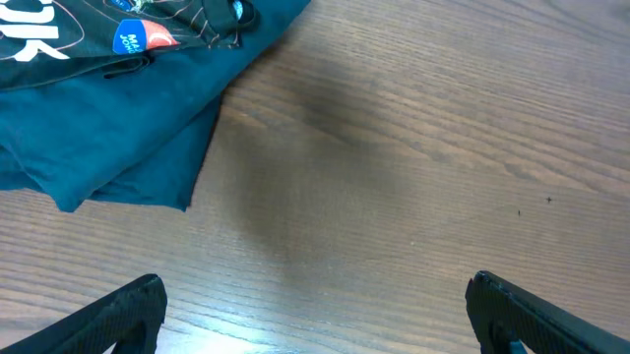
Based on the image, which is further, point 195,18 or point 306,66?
point 306,66

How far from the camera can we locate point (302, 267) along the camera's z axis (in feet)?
0.887

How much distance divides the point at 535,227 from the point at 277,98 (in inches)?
11.04

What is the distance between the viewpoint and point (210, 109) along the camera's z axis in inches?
10.48

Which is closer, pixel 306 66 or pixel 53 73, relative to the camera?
pixel 53 73

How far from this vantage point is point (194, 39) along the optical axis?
0.212 m

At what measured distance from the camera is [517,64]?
358mm

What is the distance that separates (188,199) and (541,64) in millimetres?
405

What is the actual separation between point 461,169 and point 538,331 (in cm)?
26.9

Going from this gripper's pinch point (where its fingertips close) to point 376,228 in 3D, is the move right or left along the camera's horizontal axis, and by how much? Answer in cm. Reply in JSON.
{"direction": "right", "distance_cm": 5.4}

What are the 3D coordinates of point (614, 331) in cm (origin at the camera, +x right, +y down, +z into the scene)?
(27.5, 14.3, 29.4)

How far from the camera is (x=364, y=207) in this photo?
0.957 feet

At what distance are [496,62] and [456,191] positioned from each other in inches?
6.43

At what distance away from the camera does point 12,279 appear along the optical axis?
23.9 centimetres

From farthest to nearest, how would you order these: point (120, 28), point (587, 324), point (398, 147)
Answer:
point (398, 147) → point (120, 28) → point (587, 324)

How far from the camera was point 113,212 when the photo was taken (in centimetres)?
26.0

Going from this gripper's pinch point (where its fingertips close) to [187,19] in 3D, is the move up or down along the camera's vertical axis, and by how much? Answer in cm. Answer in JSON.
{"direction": "up", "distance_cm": 13.6}

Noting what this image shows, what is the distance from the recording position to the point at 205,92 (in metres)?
0.239

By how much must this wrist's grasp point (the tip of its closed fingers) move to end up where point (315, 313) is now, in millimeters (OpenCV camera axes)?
(-1, 78, 167)

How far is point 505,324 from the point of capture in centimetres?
7.9

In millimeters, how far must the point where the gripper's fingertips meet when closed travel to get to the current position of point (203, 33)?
187

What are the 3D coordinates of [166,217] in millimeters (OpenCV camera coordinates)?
(-125, 33, 265)

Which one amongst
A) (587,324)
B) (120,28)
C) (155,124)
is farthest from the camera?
(155,124)

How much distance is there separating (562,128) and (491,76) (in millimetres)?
95

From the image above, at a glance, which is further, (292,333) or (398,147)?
(398,147)

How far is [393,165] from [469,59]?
15.8cm

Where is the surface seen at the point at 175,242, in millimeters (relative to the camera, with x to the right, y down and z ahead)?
(-116, 53, 261)
